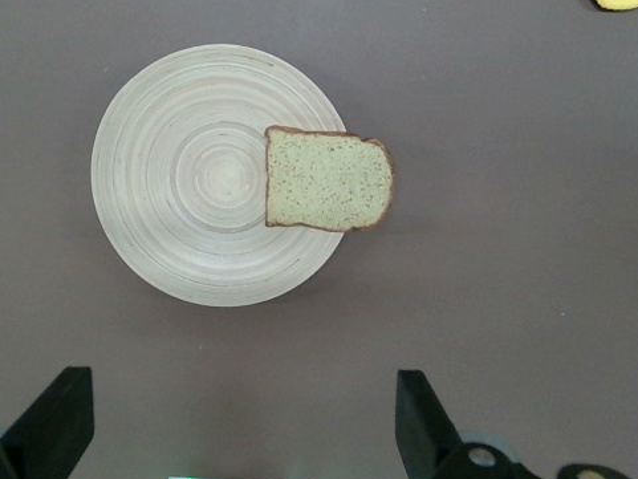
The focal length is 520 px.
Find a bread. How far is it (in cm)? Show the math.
Location: (330, 179)
Opposite edges: (267, 175), (391, 186)
Span in the image = sqrt((391 - 267)^2 + (186 - 175)^2) = 124 px
Physical span: about 13.9 cm
Depth = focal length * physical span / span in the image = 520 * 13.9 / 124 = 58.3 cm
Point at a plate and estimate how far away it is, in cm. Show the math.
Location: (179, 171)
Opposite edges: (214, 304), (220, 45)
Span in the image = sqrt((220 - 214)^2 + (304 - 45)^2) = 259 px
Physical span: about 29.6 cm
Depth = focal length * physical span / span in the image = 520 * 29.6 / 259 = 59.4 cm
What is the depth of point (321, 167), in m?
0.563
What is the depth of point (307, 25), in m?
0.585
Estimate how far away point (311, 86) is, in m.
0.558
